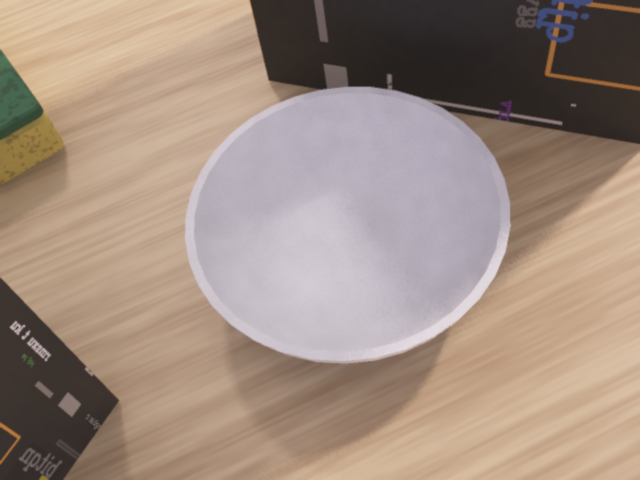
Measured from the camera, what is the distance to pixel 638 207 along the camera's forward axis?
27.8cm

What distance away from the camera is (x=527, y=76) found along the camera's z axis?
280mm

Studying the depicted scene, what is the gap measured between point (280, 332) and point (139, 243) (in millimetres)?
76

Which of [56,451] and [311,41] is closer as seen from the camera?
[56,451]

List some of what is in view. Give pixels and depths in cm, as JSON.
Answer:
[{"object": "bowl", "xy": [347, 224], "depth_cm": 28.3}]

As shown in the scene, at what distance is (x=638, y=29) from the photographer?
9.76 inches

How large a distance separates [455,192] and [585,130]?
62 millimetres

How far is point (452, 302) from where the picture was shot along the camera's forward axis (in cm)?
24.8

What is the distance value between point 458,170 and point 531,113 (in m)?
0.046

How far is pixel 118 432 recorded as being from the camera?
256 mm

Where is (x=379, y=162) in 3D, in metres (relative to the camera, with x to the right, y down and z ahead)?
(0.022, -0.029, 0.290)

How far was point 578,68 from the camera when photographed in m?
0.269

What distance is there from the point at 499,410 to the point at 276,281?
0.087m

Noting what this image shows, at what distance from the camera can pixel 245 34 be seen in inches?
13.64

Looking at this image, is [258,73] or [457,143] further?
[258,73]

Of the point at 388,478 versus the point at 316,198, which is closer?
the point at 388,478

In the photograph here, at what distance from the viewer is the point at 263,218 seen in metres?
0.285

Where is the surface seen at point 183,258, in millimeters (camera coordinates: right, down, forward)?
(-51, 7, 288)
